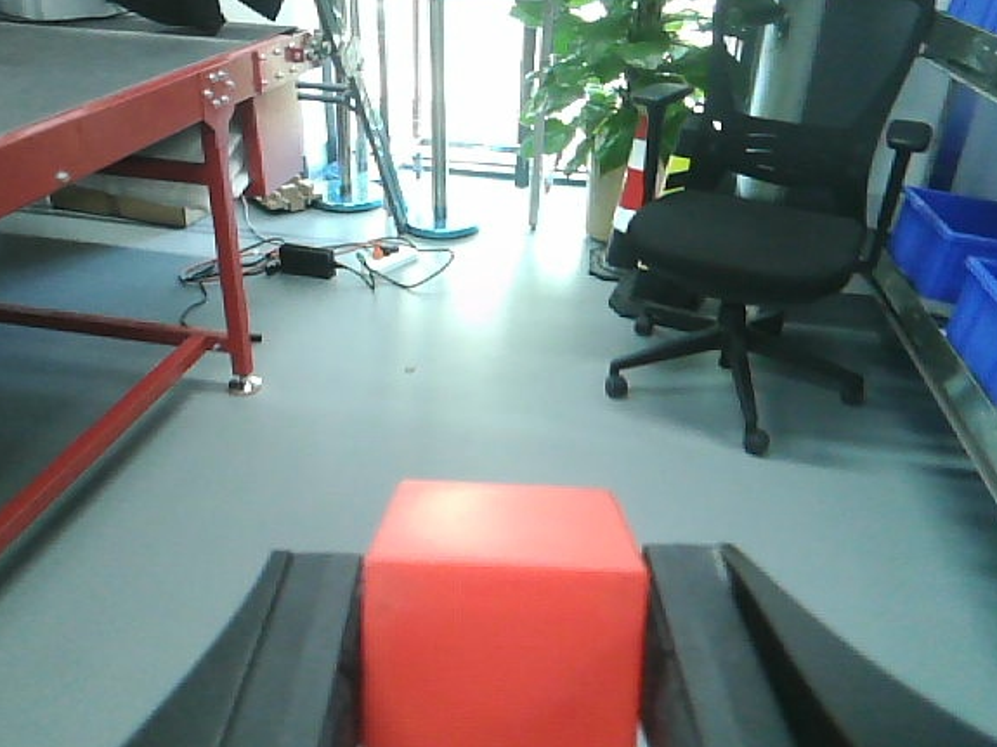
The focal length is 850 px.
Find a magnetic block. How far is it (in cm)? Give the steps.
Position in the image: (505, 595)
Edge pixels: (363, 645), (640, 654)
Size in the image = √((640 - 363)² + (654 - 645)²) = 277 px
True size ≈ 3.0 cm
Distance = focal length × true size / size in the image = 850 × 3.0 / 277 = 9.2 cm
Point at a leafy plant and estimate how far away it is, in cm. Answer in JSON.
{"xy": [625, 37], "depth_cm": 259.2}
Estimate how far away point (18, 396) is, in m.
2.06
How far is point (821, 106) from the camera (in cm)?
213.8
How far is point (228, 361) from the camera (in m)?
2.25
